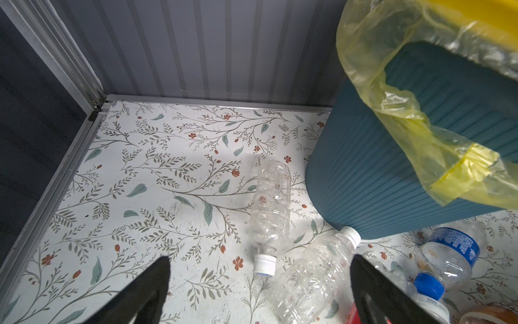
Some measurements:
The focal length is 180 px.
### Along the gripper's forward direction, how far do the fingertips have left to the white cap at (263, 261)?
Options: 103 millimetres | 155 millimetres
103 millimetres

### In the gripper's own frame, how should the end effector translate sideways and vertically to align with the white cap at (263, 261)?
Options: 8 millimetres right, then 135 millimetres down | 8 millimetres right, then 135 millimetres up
8 millimetres right, then 135 millimetres down

